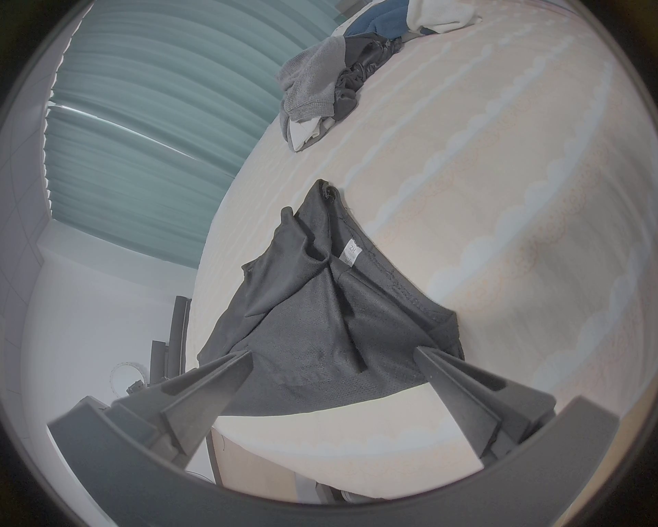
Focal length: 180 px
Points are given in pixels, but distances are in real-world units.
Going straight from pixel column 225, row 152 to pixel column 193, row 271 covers 191 cm.
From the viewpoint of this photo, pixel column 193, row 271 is 226 cm away.
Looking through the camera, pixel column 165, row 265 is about 196 cm away.
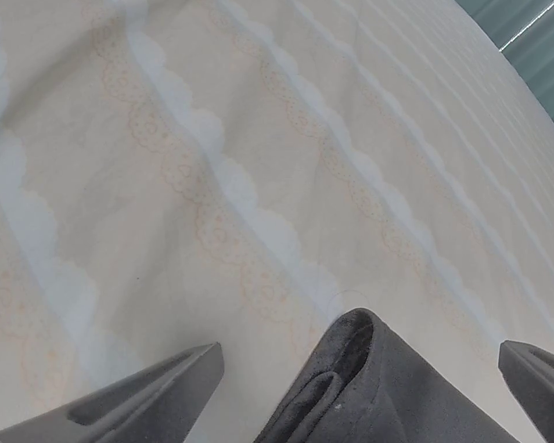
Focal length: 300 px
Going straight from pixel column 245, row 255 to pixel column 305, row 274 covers 3 cm.
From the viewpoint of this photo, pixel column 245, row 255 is 12 cm away.
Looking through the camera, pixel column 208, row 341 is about 10 cm away.
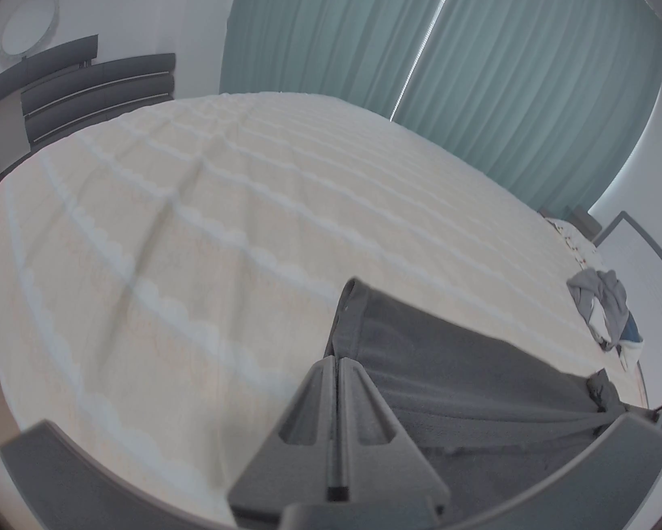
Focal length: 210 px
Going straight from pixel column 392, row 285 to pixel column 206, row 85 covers 242 cm.
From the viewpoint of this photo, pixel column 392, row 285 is 19 cm away.
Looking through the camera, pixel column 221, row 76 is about 142 cm away.
